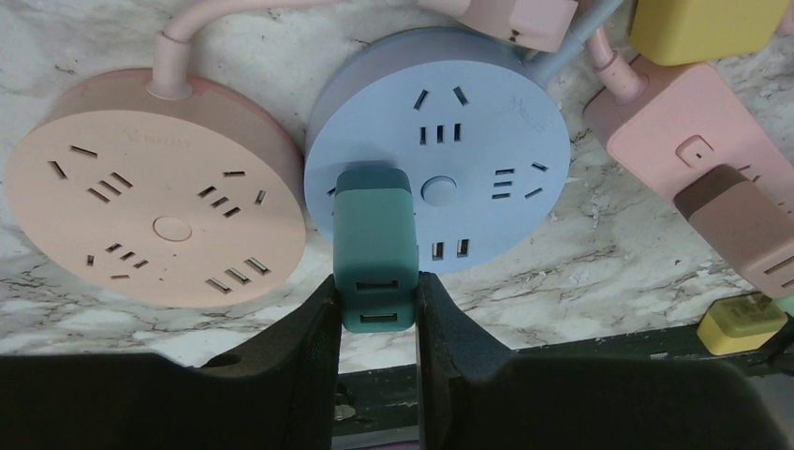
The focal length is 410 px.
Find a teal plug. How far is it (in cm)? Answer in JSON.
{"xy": [375, 250], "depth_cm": 12.3}
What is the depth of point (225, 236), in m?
0.170
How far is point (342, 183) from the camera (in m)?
0.142
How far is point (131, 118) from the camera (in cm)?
12.9
